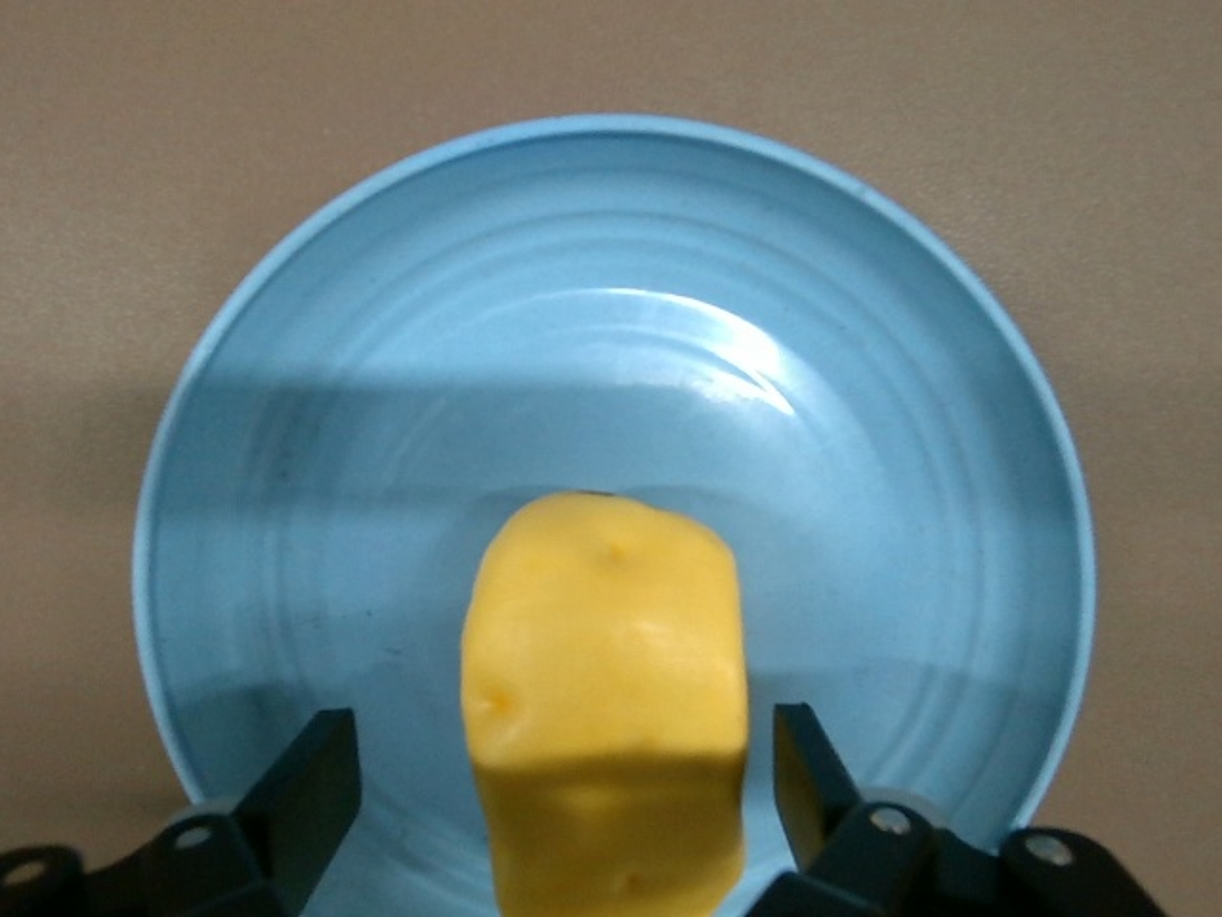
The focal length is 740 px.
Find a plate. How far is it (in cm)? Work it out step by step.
Location: (680, 316)
Edges: (137, 518), (1086, 511)
Size in pixels = √((1086 - 137)² + (518 - 511)²) = 949 px
Real size ≈ 19.0 cm
Depth = focal length · real size / size in pixels = 740 · 19.0 / 949 = 14.8 cm
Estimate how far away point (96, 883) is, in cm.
10.4
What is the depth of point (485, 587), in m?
0.13
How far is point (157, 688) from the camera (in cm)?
15.5
